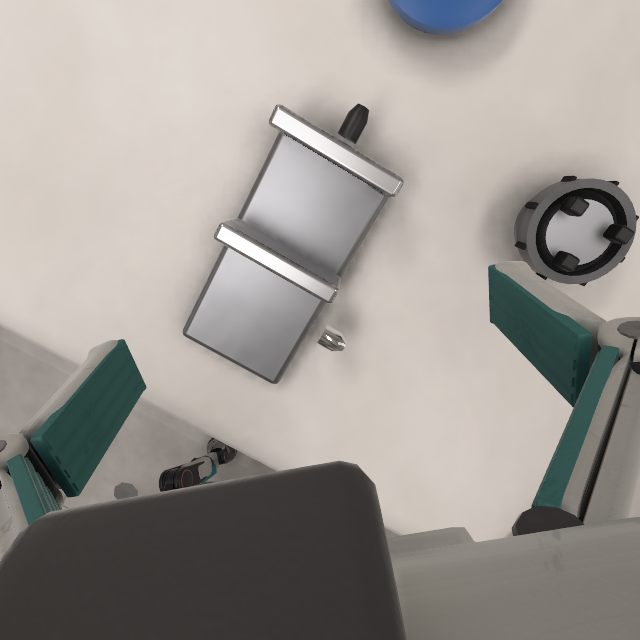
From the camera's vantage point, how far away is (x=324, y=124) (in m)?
0.440

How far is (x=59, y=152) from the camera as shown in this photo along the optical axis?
1.534 feet

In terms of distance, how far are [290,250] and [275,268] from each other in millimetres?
45

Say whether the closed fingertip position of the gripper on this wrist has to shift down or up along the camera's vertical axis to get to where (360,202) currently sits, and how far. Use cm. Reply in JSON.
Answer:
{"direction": "up", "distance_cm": 12.4}

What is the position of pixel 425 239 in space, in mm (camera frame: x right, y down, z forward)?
(115, -88, 466)

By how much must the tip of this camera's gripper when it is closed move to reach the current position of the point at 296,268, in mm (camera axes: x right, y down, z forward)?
(-17, -52, 230)

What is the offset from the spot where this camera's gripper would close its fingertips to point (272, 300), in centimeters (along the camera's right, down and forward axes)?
(-4.8, -2.5, 30.4)

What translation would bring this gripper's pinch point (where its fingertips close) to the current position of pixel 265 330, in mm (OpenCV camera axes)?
(-57, 8, 315)

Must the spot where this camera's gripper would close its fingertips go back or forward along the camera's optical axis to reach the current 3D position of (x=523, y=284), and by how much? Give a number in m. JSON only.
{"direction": "back", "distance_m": 0.031}

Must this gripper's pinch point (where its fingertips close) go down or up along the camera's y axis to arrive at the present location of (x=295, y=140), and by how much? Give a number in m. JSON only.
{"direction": "up", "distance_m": 0.160}

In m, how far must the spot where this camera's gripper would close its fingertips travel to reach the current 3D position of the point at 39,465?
0.098

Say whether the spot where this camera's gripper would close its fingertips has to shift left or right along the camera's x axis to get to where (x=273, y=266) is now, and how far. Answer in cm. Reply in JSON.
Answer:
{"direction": "left", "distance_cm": 3.9}

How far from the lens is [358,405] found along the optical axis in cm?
53.1

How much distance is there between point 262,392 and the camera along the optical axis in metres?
0.536

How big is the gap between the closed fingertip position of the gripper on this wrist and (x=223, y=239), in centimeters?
25.5

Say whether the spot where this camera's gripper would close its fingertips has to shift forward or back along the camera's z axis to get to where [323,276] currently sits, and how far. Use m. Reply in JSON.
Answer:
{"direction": "forward", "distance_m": 0.243}

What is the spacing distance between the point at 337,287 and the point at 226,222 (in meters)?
0.121

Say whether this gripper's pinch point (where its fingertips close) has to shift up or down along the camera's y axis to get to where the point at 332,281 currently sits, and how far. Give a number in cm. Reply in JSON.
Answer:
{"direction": "up", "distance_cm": 4.1}

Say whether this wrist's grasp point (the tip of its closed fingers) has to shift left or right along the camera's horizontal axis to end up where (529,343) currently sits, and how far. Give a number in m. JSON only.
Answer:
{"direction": "right", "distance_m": 0.073}

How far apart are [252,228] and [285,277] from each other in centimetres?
7.2
